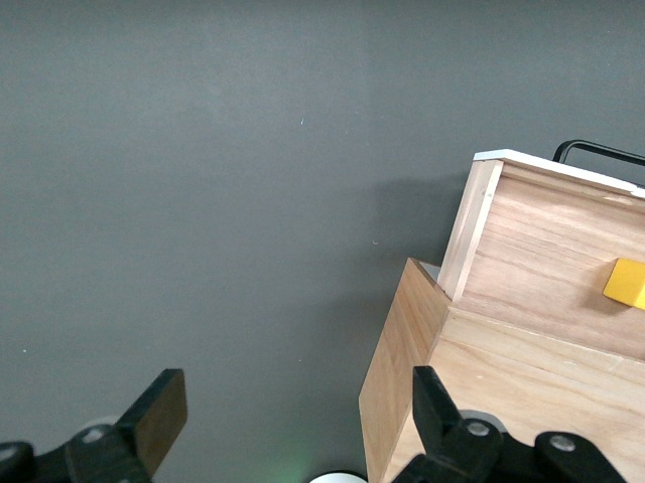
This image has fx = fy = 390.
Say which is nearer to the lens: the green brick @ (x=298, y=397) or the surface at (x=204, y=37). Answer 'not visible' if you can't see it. not visible
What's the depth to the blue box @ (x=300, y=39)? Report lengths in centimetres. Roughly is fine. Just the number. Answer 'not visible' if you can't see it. not visible
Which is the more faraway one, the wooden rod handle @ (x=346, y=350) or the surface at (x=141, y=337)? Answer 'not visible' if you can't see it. not visible
need distance the surface at (x=495, y=257) to the box @ (x=484, y=403)
Report lengths in centimetres. Roughly is fine. Just the number. Answer 'not visible' if you can't see it. 17
